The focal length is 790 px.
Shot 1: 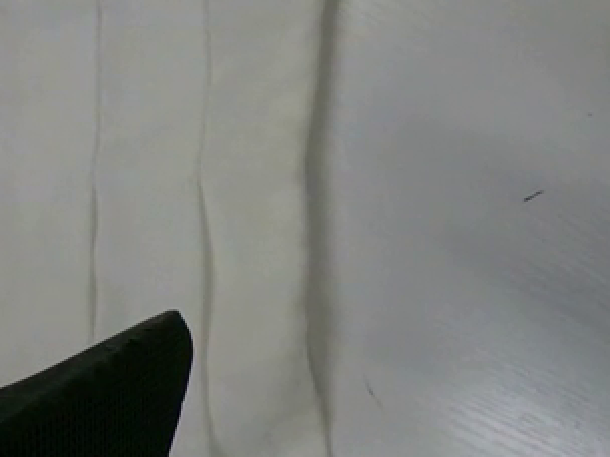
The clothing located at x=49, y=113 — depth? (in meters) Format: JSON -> {"estimate_m": 0.296}
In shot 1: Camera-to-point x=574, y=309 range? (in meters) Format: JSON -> {"estimate_m": 0.278}
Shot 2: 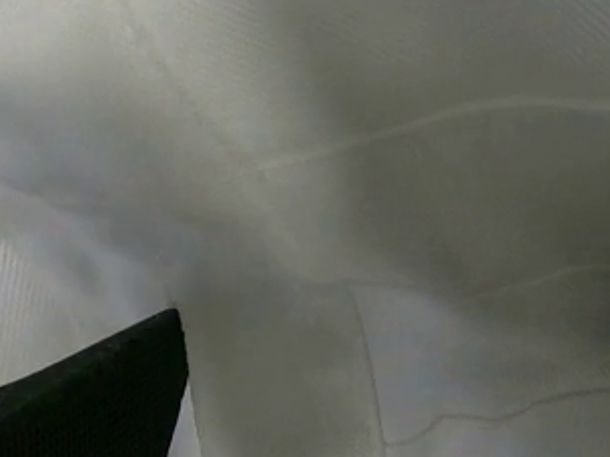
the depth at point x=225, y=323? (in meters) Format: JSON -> {"estimate_m": 0.155}
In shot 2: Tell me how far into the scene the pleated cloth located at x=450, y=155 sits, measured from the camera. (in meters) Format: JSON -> {"estimate_m": 0.119}
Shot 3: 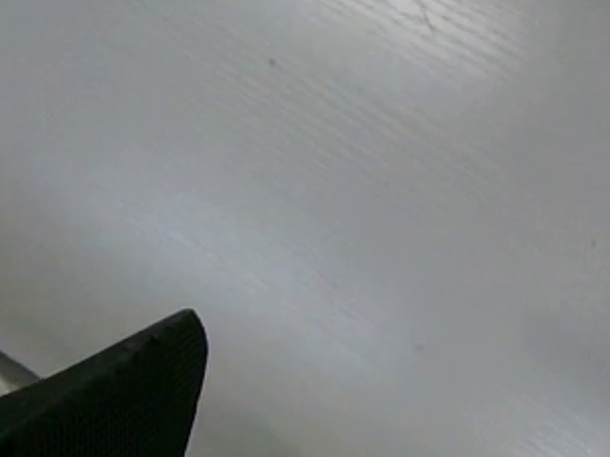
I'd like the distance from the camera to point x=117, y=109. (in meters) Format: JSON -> {"estimate_m": 0.387}
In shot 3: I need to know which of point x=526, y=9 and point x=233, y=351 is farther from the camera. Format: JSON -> {"estimate": "point x=233, y=351"}
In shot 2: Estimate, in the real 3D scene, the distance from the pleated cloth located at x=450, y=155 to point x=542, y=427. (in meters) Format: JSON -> {"estimate_m": 0.059}
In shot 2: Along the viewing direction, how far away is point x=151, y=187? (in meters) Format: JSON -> {"estimate_m": 0.140}
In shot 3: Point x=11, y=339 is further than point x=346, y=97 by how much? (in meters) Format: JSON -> {"estimate_m": 0.083}
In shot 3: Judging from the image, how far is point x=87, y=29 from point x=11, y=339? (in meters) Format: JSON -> {"estimate_m": 0.161}
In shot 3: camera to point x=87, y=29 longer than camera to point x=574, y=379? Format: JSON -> {"estimate": true}
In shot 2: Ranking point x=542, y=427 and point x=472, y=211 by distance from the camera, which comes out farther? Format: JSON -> {"estimate": "point x=542, y=427"}
